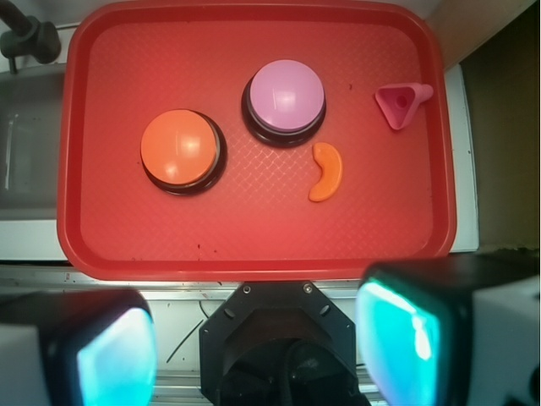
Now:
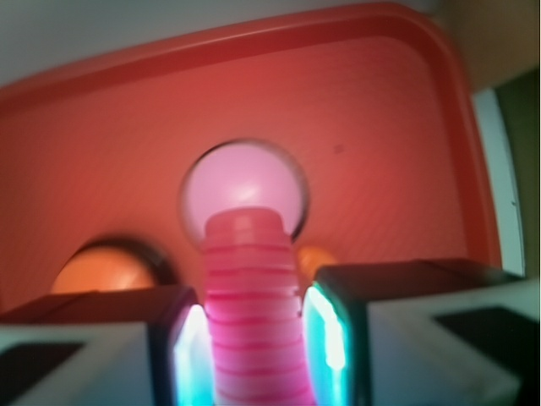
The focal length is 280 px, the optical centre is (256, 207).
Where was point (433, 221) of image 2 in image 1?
[409, 147]
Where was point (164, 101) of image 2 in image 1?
[242, 36]
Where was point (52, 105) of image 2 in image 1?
[164, 25]
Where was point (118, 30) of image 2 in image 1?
out of view
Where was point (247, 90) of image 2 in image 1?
[297, 40]
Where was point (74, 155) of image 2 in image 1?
[173, 59]
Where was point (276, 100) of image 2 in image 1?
[315, 49]
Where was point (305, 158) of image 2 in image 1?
[328, 89]
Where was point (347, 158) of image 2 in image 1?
[356, 94]
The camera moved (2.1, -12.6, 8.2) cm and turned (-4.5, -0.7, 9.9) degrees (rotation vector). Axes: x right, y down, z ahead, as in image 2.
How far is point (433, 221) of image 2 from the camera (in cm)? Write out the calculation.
Match in image 1: (409, 147)
Lens distortion: small
Without the rotation = (409, 147) rotated by (4.5, 0.7, -9.9) degrees = (402, 96)
Shift in y = 96 - 221 = -125 px
Pixels from centre = 96 - 207 = -111 px
Depth = (focal length · move down - pixels from centre · move ahead) / shift = (280 · (-12.6) - (-111) · 8.2) / (-125) = (-3528 - (-910.2)) / (-125) = -2617.8 / (-125) = 20.9 cm
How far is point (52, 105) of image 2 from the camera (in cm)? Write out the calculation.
Match in image 1: (164, 25)
Lens distortion: too large to triangulate
Estimated depth ≈ 19.9 cm
